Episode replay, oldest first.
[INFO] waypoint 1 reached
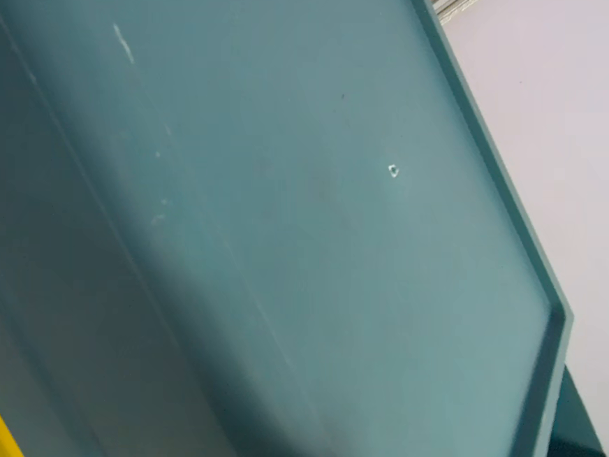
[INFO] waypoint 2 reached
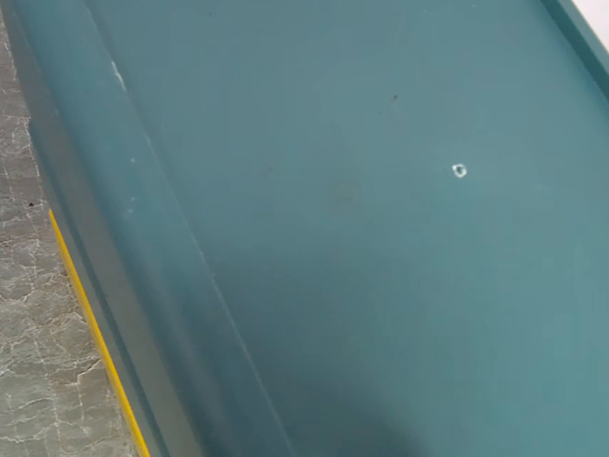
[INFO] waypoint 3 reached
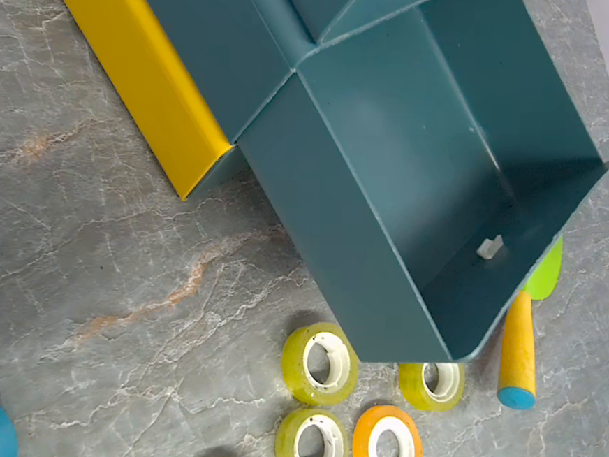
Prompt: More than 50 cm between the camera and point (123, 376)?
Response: no

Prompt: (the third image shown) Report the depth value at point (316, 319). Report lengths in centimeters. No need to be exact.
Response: That's 32 cm.

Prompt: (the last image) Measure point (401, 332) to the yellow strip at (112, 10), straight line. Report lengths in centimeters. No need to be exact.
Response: The distance is about 21 cm.

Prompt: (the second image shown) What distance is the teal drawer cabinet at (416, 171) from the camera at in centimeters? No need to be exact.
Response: Roughly 13 cm.

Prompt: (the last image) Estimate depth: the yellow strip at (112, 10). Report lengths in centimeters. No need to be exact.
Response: Approximately 24 cm.

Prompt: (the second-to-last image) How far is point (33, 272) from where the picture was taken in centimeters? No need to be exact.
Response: Around 29 cm.

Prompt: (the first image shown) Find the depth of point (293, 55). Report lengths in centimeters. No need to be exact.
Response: Roughly 13 cm.

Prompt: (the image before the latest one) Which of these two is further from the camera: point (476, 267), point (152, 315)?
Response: Point (476, 267) is further away.

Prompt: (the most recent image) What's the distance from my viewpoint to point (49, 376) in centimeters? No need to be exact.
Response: About 23 cm.

